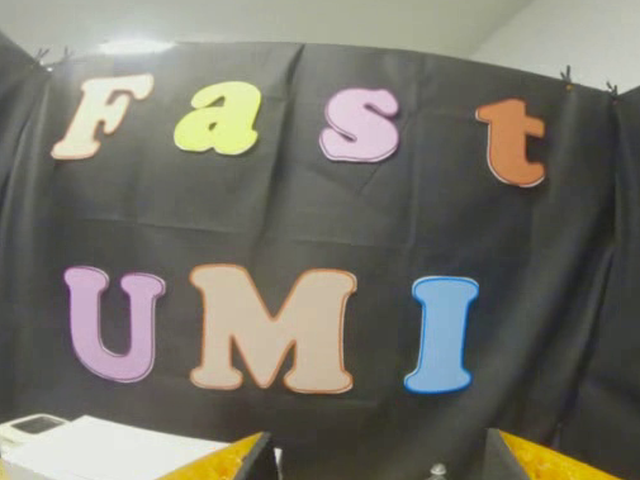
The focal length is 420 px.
Which is at less depth: the microwave located at (112, 473) or point (276, 399)? Tell me briefly. Answer: Closer: the microwave located at (112, 473)
Where along the depth axis is point (396, 407), counting from the camera, in centimeters? Answer in a sentence. Answer: That's 85.0 centimetres.
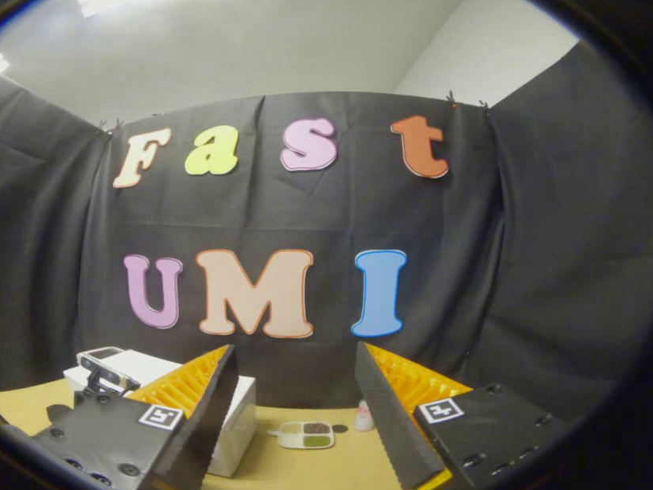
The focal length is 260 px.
Where along the depth axis is point (496, 309), counting from the camera, in centimeters? Answer in a sentence. Answer: That's 73.2 centimetres.
